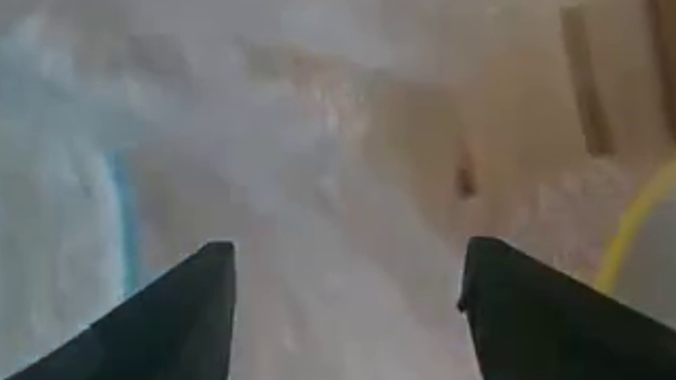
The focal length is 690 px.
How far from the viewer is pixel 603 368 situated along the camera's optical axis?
72 mm

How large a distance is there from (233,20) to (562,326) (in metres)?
0.183

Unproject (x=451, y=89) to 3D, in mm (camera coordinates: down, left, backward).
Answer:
(-38, -42, -260)

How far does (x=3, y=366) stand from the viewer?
180 millimetres

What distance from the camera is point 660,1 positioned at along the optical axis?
11.23 inches

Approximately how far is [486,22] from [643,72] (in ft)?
0.233

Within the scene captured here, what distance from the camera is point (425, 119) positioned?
25.7 centimetres

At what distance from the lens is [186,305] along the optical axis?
0.079 metres

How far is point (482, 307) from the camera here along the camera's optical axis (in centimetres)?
10.1

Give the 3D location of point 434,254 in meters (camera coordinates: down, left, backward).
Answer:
(0.023, -0.034, -0.254)

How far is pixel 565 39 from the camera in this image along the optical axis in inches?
10.89

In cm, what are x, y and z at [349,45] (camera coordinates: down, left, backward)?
(-5.3, -0.4, -24.9)

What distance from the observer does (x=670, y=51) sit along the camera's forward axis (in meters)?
0.284

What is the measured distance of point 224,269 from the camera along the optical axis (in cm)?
9.3

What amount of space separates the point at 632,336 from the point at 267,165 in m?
0.170
